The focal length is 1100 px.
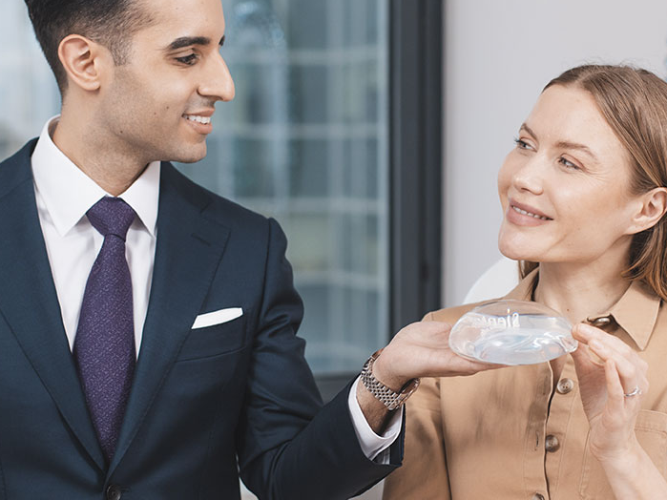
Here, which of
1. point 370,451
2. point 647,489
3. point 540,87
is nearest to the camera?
point 647,489

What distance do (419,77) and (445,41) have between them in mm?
141

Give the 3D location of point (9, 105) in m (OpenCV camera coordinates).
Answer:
(-0.83, -0.37, 2.88)

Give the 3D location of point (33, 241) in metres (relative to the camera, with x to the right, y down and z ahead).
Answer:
(-0.41, -0.01, 1.54)

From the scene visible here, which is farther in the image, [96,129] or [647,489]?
[96,129]

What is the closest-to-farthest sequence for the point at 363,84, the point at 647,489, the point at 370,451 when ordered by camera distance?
1. the point at 647,489
2. the point at 370,451
3. the point at 363,84

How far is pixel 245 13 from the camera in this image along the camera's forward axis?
3.05m

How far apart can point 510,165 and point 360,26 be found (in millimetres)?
1795

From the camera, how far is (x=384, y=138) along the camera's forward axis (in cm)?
322

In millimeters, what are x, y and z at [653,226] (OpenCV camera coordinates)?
(442, -32, 1503)

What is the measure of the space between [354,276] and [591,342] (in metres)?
1.98

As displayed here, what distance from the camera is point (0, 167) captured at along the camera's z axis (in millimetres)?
1621

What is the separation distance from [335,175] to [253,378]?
1.58 m

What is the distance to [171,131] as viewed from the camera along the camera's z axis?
1.56 m

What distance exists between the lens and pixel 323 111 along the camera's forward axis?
10.3 feet

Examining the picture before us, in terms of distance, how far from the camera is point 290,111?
3111 millimetres

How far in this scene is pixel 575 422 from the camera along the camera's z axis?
4.75 feet

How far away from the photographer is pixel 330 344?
3.16 m

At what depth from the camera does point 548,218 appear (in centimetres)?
141

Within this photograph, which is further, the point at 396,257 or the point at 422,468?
the point at 396,257

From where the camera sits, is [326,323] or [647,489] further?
[326,323]

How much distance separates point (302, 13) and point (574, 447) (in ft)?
6.39

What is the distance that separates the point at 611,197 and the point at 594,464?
0.35 meters
